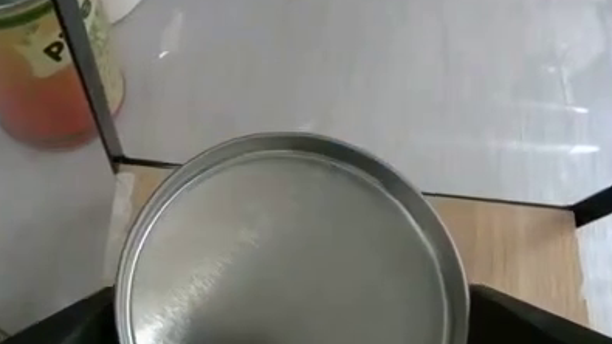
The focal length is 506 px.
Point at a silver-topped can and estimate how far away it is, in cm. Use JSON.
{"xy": [290, 308], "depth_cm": 10.0}
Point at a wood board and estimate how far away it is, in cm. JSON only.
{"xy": [528, 262], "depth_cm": 21.0}
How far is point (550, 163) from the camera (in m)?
0.281
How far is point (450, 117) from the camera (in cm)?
28.3
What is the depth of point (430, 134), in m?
0.278
